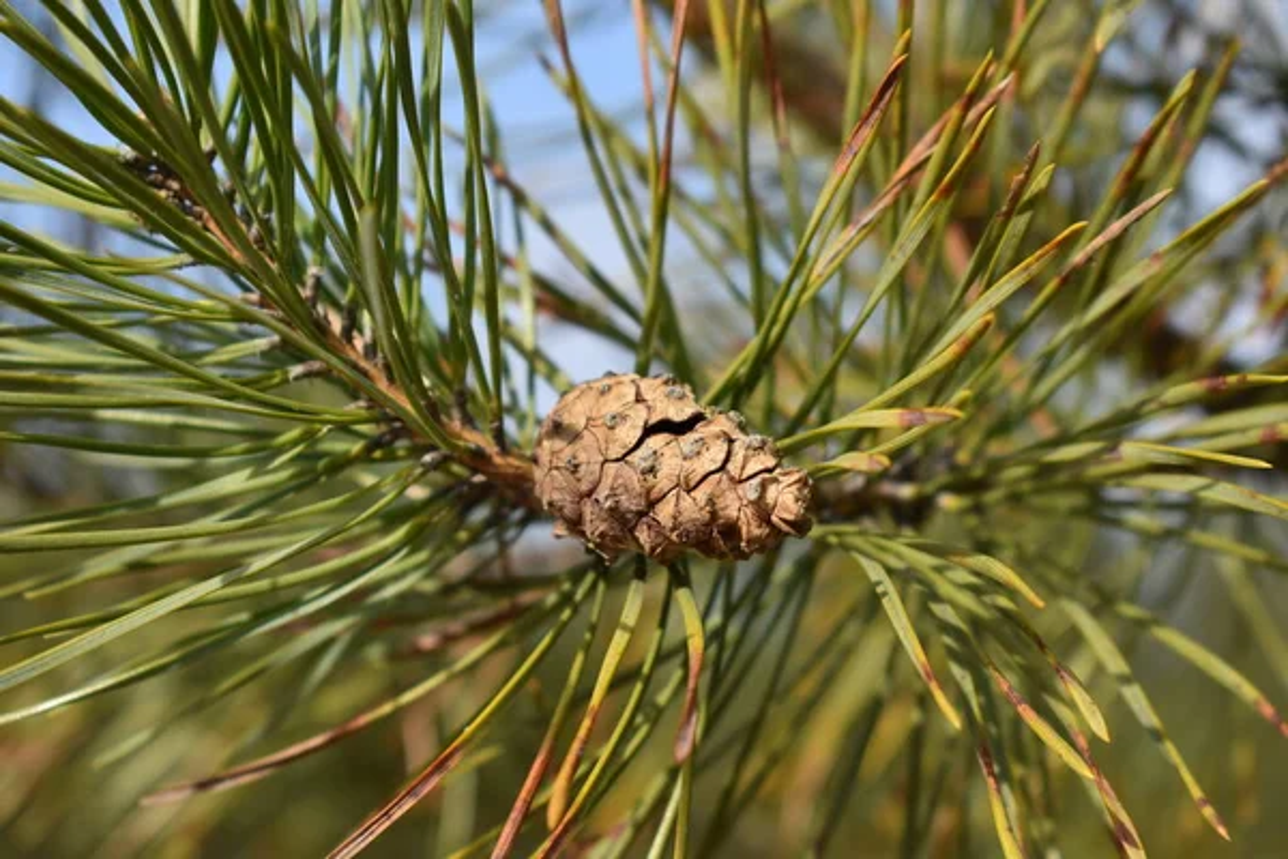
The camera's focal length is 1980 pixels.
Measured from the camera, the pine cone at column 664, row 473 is 27 centimetres away.
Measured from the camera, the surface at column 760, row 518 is 26 centimetres away.
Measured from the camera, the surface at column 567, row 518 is 28 centimetres away.
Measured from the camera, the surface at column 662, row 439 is 27 centimetres away.
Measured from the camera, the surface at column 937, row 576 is 28 centimetres away.
